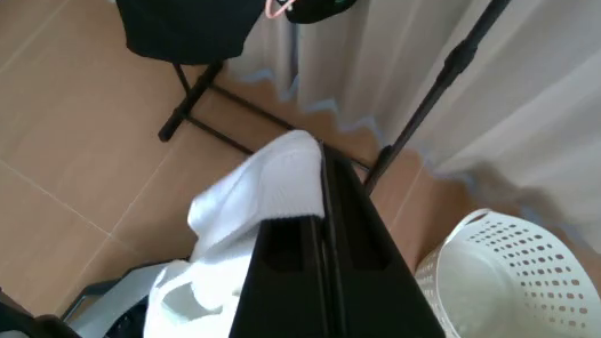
Give me the depth of the point at (x=37, y=65).
Maybe 1.5 meters.
Looking at this photo, what's the depth of the point at (x=498, y=169)?
Roughly 1.2 meters from the viewpoint.
Now find how far the point at (x=39, y=49) is from the point at (x=522, y=93).
My estimate is 1.8 meters.
The point at (x=431, y=176) — depth?
Estimated at 1.4 meters.
The point at (x=159, y=74) vs the point at (x=534, y=167), which is nearer the lens?
The point at (x=534, y=167), I think.
Give an estimate of the distance between the point at (x=534, y=167) and the point at (x=159, y=74).
~1.4 meters
closest to cam between the point at (x=522, y=93) and the point at (x=39, y=49)?
The point at (x=522, y=93) is closer.
Tell me the distance between the point at (x=37, y=65) and the point at (x=498, y=169).
Looks like 1.8 meters.
